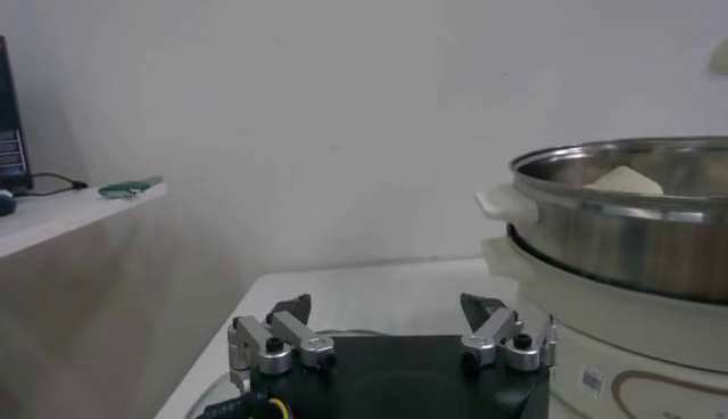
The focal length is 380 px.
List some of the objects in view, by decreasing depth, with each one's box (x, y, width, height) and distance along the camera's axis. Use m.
1. black computer monitor: [0, 35, 32, 156], 0.615 m
2. green object: [98, 176, 66, 23], 0.516 m
3. black computer mouse: [0, 195, 16, 21], 0.472 m
4. stainless steel steamer basket: [477, 137, 251, 167], 0.244 m

